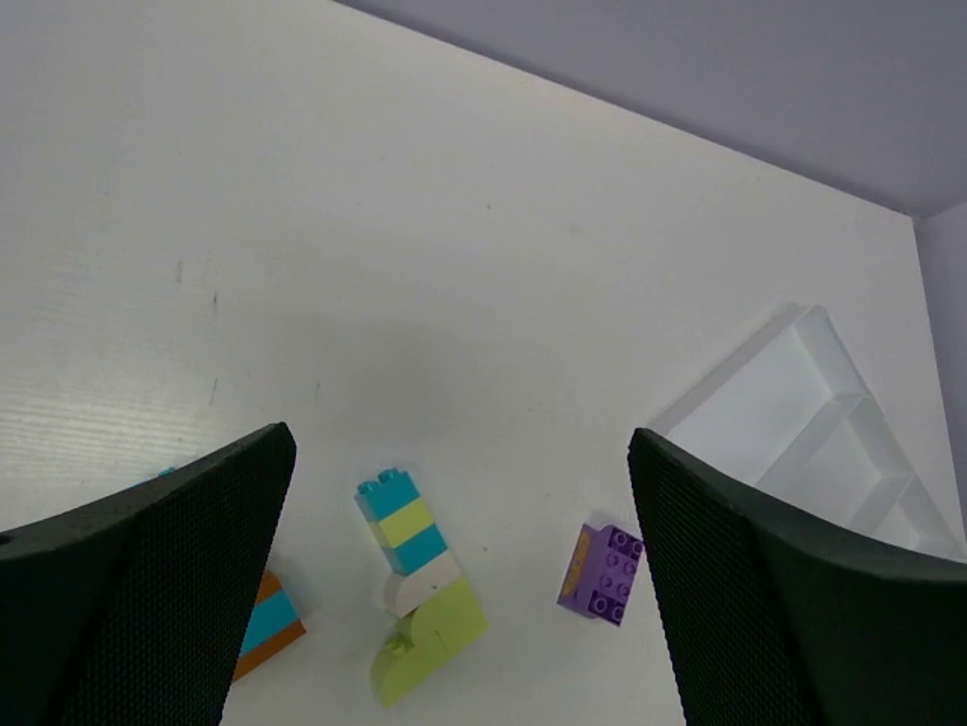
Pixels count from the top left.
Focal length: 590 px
forward reach from the fingertips to the purple lego = 7.6cm.
the purple lego L/R of the fingertips = Right.
